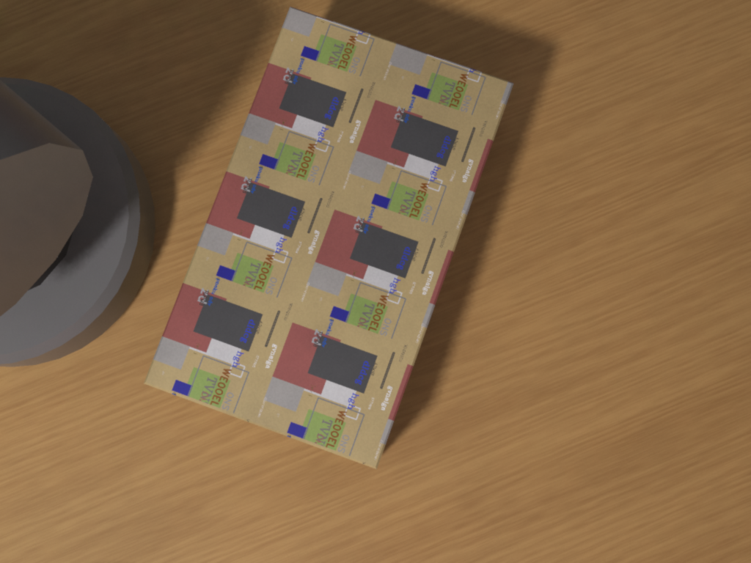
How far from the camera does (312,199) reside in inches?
14.95

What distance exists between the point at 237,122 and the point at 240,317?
11.6 centimetres

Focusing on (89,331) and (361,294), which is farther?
(89,331)

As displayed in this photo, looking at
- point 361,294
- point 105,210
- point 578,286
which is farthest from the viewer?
point 578,286

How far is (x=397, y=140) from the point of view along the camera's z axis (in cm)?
38.2

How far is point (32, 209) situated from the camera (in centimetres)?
30.4

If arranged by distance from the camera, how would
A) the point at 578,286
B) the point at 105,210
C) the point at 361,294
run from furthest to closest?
the point at 578,286 > the point at 105,210 > the point at 361,294

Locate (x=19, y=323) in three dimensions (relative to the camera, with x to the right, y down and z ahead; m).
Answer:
(-0.156, 0.018, 0.397)

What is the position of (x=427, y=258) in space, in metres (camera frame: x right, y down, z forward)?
(0.022, -0.010, 0.376)

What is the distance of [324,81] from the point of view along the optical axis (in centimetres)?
38.6

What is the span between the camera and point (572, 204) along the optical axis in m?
0.436

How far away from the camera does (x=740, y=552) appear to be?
1.364 feet

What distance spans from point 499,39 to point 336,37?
9.8 centimetres

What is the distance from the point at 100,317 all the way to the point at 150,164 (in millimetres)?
82

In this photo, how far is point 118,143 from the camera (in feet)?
1.343

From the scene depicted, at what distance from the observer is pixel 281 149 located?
1.255 feet

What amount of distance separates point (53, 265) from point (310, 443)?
13.9 cm

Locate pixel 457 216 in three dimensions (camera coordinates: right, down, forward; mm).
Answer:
(34, -27, 378)

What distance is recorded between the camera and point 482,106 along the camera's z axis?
0.384m

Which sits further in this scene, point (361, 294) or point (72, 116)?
point (72, 116)

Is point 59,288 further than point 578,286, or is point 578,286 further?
point 578,286

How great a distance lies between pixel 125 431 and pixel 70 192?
147 mm

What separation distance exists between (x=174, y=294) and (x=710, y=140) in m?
0.269
